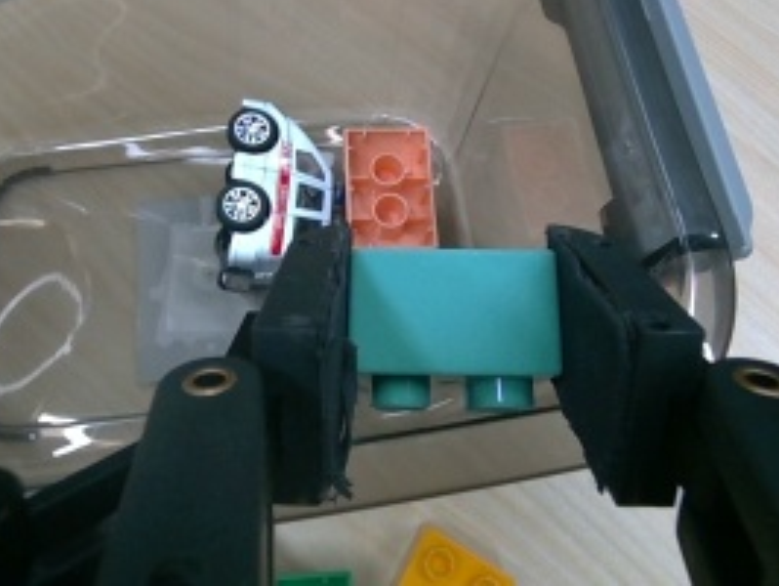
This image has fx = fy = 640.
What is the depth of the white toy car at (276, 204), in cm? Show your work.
Actual span ≈ 5.7 cm
Edges: (264, 285), (290, 120)
Apparent span = √((290 − 264)² + (285 − 120)²) = 167 px
Distance = focal length × actual span / apparent span = 640 × 5.7 / 167 = 21.8 cm
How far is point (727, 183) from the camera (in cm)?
14.2
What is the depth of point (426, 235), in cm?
22.7
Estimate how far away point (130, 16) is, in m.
0.283
